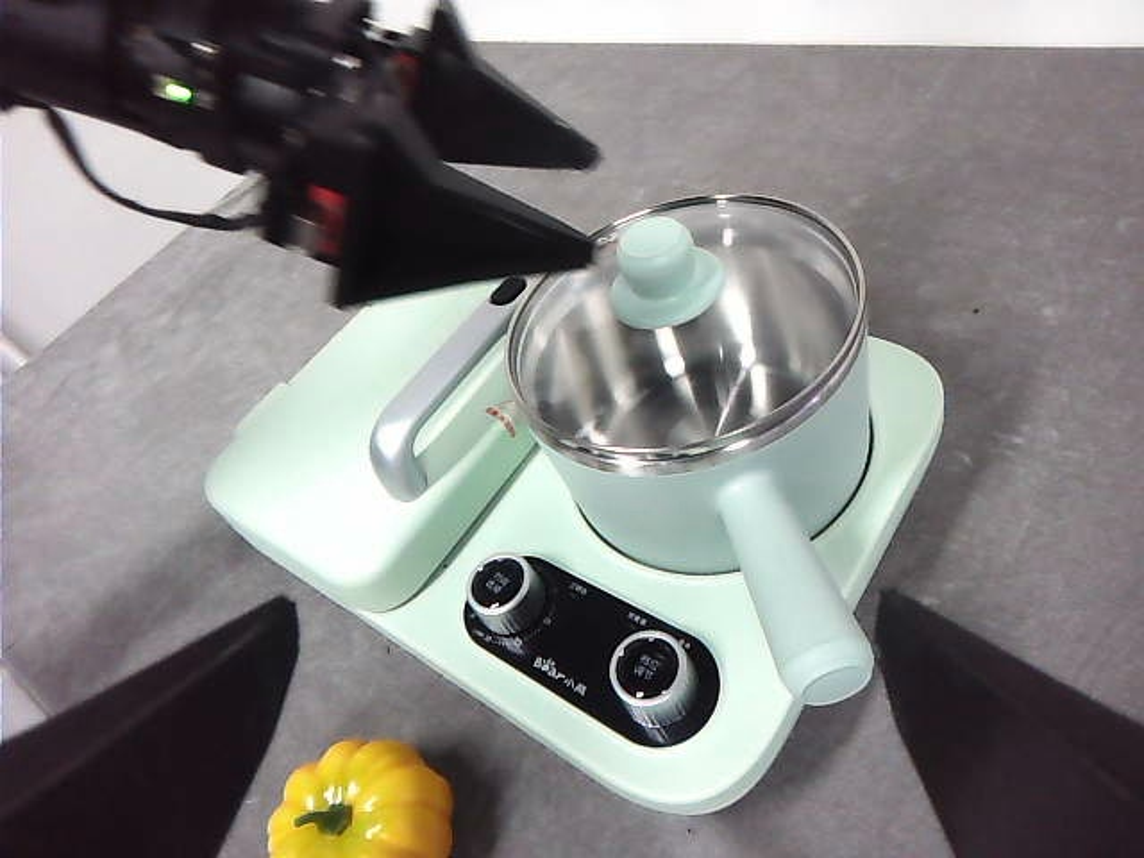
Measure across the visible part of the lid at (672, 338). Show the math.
True size ≈ 15.1 cm
Opposite edges: (517, 396), (860, 269)
Apparent size = sqrt((860 - 517)^2 + (396 - 269)^2) = 366 px
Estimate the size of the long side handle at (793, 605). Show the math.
True size ≈ 8.7 cm
Opposite edges: (726, 486), (845, 696)
Apparent size = sqrt((845 - 726)^2 + (696 - 486)^2) = 241 px
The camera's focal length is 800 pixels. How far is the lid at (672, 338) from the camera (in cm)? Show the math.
Distance = focal length * true size / apparent size = 800 * 15.1 / 366 = 33.0 cm
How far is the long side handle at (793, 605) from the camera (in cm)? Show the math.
Distance = focal length * true size / apparent size = 800 * 8.7 / 241 = 28.9 cm
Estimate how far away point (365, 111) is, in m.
0.244
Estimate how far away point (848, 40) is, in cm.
71.8
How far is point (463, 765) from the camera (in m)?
0.404
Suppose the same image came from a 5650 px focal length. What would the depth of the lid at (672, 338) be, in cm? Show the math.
Distance = focal length * true size / apparent size = 5650 * 15.1 / 366 = 233.1 cm
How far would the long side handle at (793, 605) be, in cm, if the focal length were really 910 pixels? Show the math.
Distance = focal length * true size / apparent size = 910 * 8.7 / 241 = 32.9 cm
